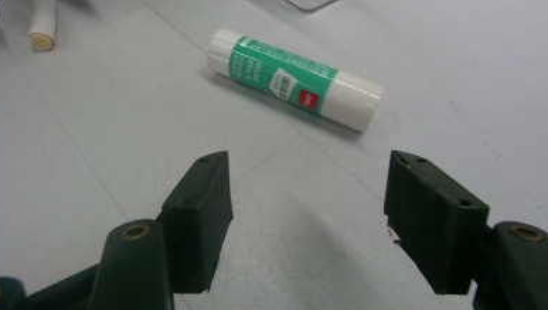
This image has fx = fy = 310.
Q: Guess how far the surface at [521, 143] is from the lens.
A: 17.1 centimetres
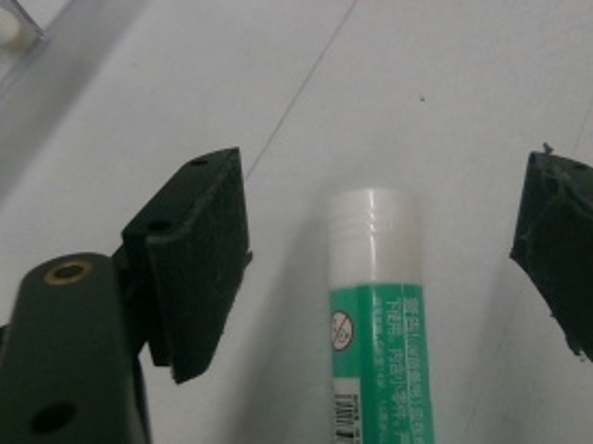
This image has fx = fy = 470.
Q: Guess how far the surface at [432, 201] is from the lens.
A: 14.6 centimetres
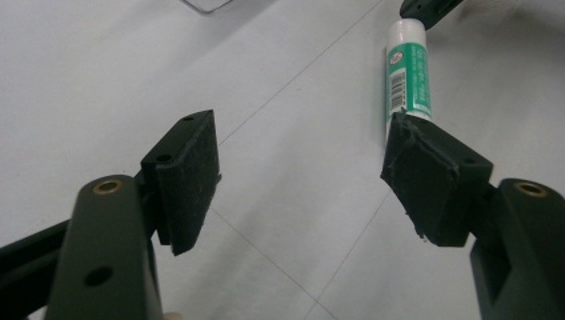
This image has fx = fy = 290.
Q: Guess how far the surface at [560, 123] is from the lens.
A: 20.0 centimetres
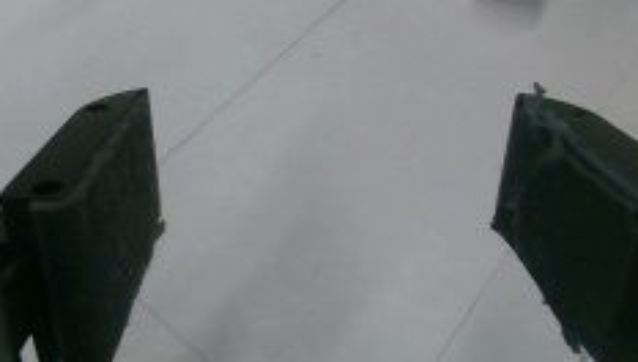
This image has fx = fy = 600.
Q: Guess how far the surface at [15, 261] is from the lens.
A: 7.6 centimetres
